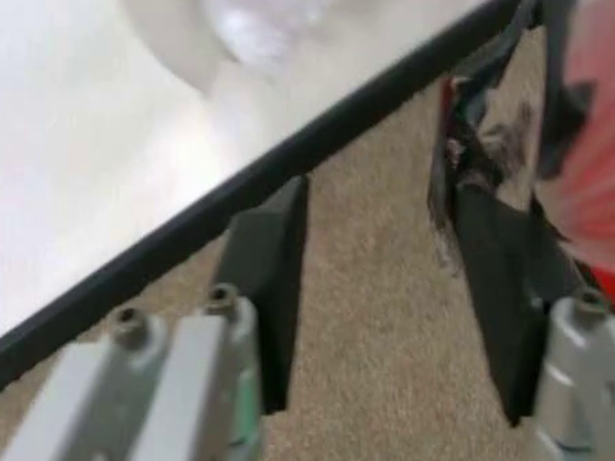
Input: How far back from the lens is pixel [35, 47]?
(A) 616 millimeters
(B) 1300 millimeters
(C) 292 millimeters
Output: C
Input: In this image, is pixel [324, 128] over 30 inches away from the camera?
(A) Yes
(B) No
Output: B
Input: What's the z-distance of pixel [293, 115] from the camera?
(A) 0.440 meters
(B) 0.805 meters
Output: A
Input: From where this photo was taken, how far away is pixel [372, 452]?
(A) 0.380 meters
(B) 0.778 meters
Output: A
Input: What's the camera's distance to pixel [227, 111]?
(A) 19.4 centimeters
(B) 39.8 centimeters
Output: B
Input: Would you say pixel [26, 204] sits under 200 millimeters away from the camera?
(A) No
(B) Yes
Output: A
